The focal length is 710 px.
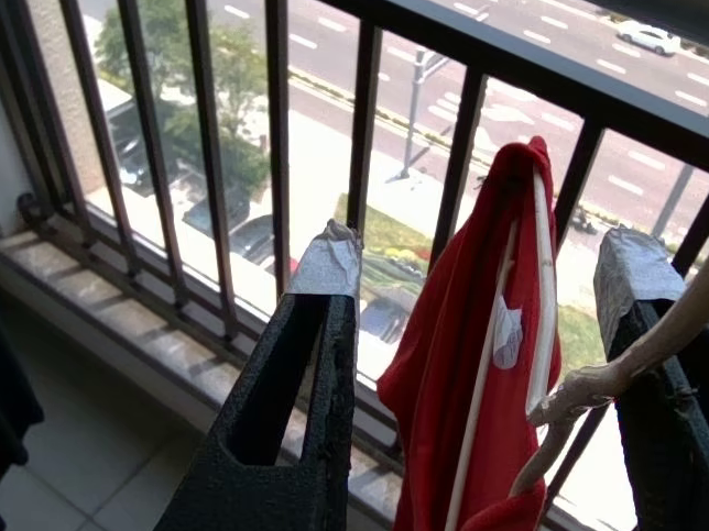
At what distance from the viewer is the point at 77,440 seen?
1.586m

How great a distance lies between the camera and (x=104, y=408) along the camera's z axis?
5.350 feet

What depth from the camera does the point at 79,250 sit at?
1.514m

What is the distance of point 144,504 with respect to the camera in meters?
1.472

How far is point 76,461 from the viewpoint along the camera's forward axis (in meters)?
1.554
